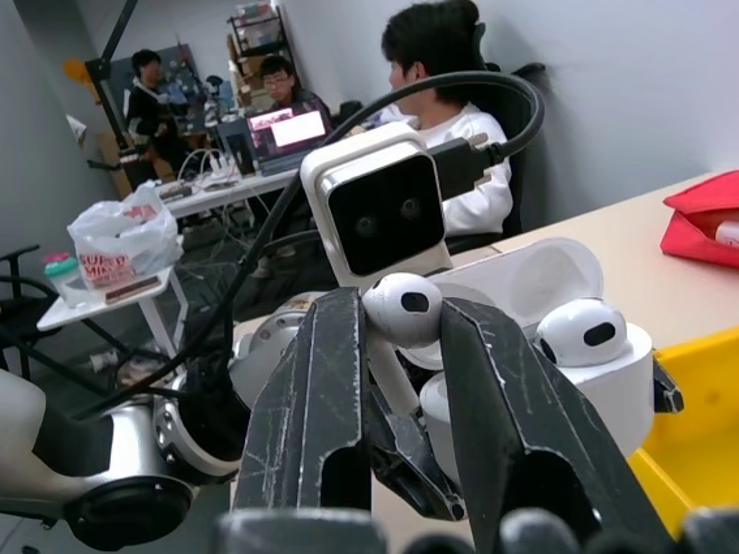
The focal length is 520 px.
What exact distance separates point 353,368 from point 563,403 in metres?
0.028

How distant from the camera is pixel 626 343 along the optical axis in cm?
13.1

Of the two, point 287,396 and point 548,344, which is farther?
point 548,344

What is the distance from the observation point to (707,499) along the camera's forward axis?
0.313 meters

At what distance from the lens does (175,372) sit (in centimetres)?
32.1

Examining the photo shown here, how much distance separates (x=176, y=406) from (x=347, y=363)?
26.4 cm

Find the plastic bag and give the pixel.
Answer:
(127,244)

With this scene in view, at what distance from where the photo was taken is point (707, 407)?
35.1cm

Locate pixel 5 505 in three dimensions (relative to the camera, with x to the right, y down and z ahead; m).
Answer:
(-0.200, 0.126, 0.273)

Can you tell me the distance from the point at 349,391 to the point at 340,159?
13.2 cm

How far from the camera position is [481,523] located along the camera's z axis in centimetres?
6.9

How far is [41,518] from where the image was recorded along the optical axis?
0.965 ft

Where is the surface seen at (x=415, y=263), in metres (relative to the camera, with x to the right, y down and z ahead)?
(0.017, -0.005, 0.187)

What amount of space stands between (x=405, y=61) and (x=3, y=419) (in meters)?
1.170

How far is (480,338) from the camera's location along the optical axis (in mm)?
76

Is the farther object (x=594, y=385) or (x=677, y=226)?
(x=677, y=226)

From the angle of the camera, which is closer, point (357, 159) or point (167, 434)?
point (357, 159)

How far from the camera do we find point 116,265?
1471 millimetres
